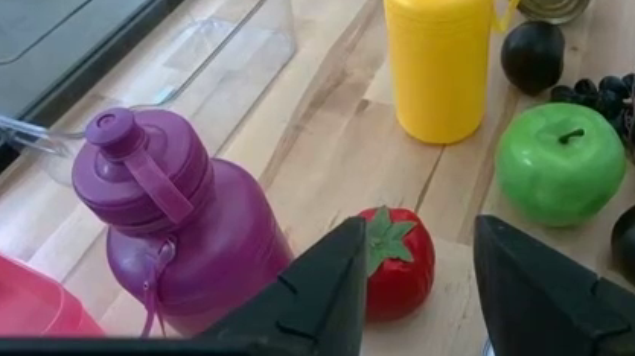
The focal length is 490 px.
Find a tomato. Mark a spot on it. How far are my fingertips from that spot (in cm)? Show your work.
Where the fingertips would meet: at (424, 233), depth: about 11.0 cm
Tomato: at (393, 263), depth: about 27.4 cm
Ahead = object depth - fingertip depth = 27.4 - 11.0 = 16.4 cm
Right of the fingertips: about -0.2 cm
Down from the fingertips: about 4.6 cm
Distance = sqrt(ahead^2 + right^2 + down^2) = sqrt(16.4^2 + (-0.2)^2 + 4.6^2) = 17.0 cm
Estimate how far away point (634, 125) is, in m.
0.365
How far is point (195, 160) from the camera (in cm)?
18.1
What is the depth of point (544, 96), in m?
0.422
